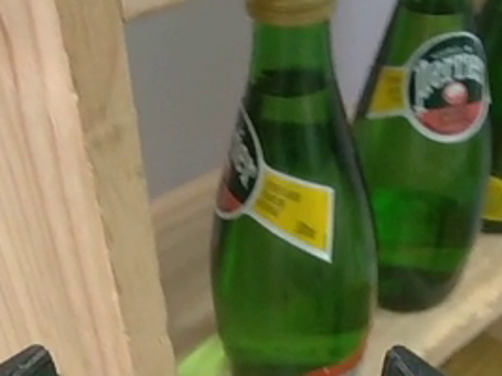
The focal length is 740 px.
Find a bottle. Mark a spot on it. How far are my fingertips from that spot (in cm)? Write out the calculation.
Where the fingertips would meet: pixel (214, 365), depth ≈ 14.9 cm
Bottle: pixel (292, 235), depth ≈ 25.8 cm
Ahead = object depth − fingertip depth = 25.8 − 14.9 = 10.9 cm
Right of the fingertips ≈ 2.3 cm
Down from the fingertips ≈ -3.1 cm
Straight-line distance = √(ahead² + right² + down²) = √(10.9² + 2.3² + (-3.1)²) = 11.6 cm
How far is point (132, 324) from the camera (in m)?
0.20
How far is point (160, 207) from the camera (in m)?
0.46
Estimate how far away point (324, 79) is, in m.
0.24
